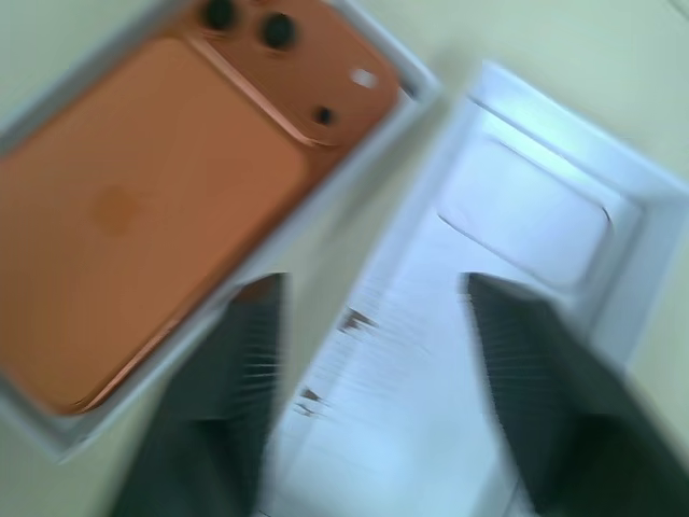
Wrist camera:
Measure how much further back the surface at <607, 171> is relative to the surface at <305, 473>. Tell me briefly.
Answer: It's 2.8 cm deeper.
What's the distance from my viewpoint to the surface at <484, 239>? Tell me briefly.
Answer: Maybe 18.8 cm.
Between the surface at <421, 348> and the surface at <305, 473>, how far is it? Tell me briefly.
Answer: Around 6.8 cm, point to point.
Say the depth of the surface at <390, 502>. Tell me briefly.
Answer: Roughly 16.9 cm from the viewpoint.
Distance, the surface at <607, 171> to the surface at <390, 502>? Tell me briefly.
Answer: 17.4 cm or so.
